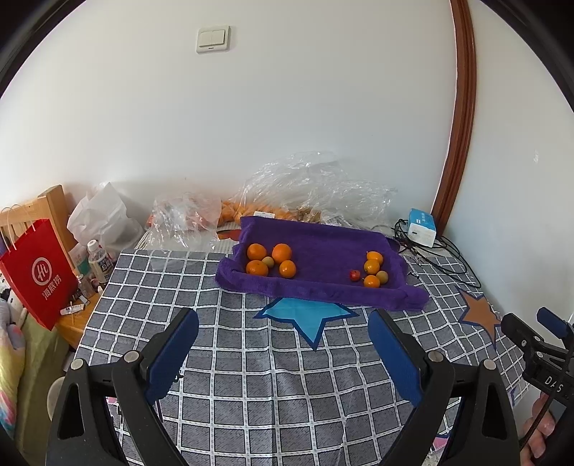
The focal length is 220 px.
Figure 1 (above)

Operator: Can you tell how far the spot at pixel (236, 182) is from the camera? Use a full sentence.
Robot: The distance between the camera and the spot at pixel (236, 182) comes out to 61.4 cm.
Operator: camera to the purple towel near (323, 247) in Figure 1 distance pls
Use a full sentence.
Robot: The estimated depth of the purple towel near (323, 247) in Figure 1 from the camera is 51.2 cm.
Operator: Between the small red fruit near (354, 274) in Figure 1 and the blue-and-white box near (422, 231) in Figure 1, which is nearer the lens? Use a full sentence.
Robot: Comparing the blue-and-white box near (422, 231) in Figure 1 with the small red fruit near (354, 274) in Figure 1, the nearer to the camera is the small red fruit.
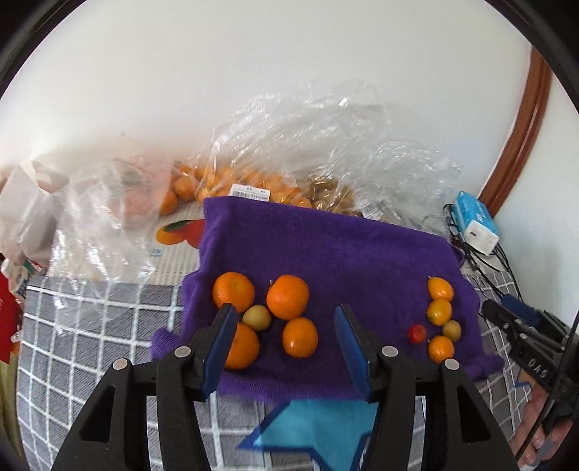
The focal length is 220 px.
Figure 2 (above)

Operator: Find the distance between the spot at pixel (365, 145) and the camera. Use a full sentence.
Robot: From the lens, the spot at pixel (365, 145) is about 31.0 cm away.
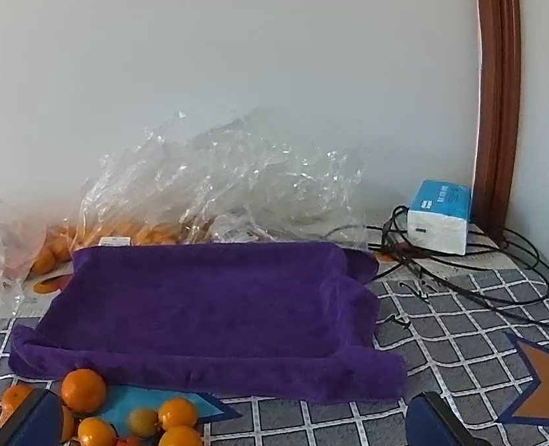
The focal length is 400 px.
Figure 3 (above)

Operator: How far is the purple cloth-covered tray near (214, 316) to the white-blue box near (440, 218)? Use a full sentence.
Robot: A string stretched from the purple cloth-covered tray near (214, 316) to the white-blue box near (440, 218) would measure 33.3 cm.
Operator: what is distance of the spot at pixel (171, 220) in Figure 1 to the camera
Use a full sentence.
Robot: The distance between the lens and the spot at pixel (171, 220) in Figure 1 is 46.7 cm.
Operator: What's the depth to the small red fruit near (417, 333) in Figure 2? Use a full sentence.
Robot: Measured from the camera, the small red fruit near (417, 333) in Figure 2 is 20.1 cm away.
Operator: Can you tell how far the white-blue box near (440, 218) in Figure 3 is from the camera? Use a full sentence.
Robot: The picture puts the white-blue box near (440, 218) in Figure 3 at a depth of 53.1 cm.
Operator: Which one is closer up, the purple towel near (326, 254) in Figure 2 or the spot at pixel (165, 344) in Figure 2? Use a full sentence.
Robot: Out of the purple towel near (326, 254) in Figure 2 and the spot at pixel (165, 344) in Figure 2, closest to the camera is the spot at pixel (165, 344) in Figure 2.
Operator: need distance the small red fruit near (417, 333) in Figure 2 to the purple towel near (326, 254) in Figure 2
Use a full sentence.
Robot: The 3D distance between the small red fruit near (417, 333) in Figure 2 and the purple towel near (326, 254) in Figure 2 comes to 14.7 cm.
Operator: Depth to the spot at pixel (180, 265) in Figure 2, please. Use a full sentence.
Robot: In camera coordinates, the spot at pixel (180, 265) in Figure 2 has a depth of 24.1 cm.
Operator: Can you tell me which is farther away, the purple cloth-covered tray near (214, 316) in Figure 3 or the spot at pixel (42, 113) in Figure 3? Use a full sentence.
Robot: Of the purple cloth-covered tray near (214, 316) in Figure 3 and the spot at pixel (42, 113) in Figure 3, the one farther from the camera is the spot at pixel (42, 113) in Figure 3.
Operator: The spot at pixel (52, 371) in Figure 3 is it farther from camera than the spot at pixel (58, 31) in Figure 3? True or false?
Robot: False
